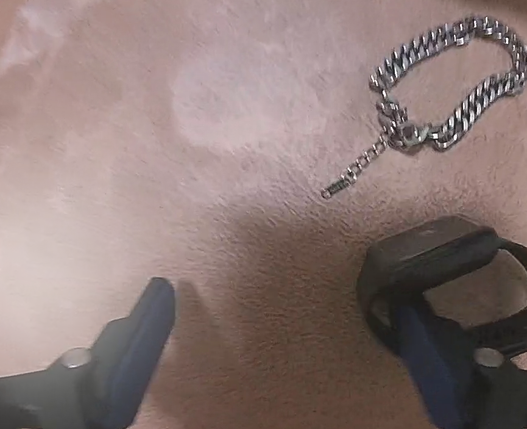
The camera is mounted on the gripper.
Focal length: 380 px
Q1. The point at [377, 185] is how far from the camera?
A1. 0.12 m

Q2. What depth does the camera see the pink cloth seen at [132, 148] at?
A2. 0.13 m

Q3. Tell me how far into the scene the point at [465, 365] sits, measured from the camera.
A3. 0.07 m

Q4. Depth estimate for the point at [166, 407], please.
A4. 0.14 m

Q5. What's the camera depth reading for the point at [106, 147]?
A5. 0.13 m

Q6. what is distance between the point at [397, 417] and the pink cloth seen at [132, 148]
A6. 0.15 m

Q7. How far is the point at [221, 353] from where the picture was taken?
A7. 0.13 m

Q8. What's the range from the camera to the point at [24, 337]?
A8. 0.14 m

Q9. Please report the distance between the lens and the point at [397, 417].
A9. 0.13 m

